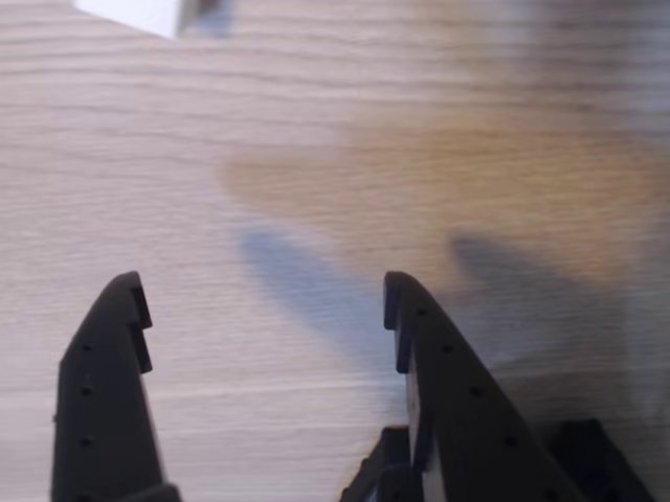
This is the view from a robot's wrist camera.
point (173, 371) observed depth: 17.9 cm
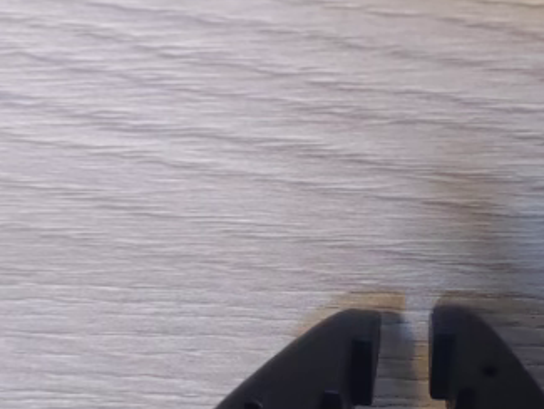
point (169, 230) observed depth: 11.4 cm
